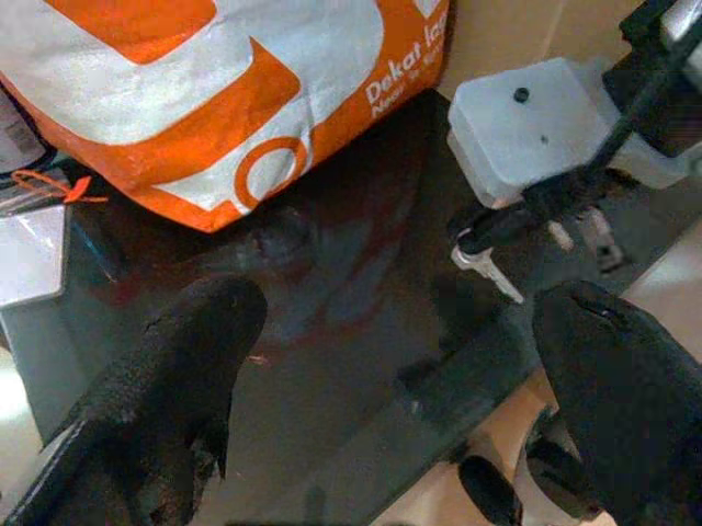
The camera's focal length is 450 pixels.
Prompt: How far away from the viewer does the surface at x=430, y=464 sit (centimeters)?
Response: 23.9 cm.

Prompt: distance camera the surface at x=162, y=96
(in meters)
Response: 0.230 m.

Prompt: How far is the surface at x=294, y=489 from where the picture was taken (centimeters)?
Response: 23.2 cm.

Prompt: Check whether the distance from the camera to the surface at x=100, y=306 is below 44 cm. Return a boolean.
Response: True

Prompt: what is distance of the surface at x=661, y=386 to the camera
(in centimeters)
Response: 6.6 cm.

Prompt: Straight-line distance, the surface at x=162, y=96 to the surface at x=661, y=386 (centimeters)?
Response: 24.4 cm.

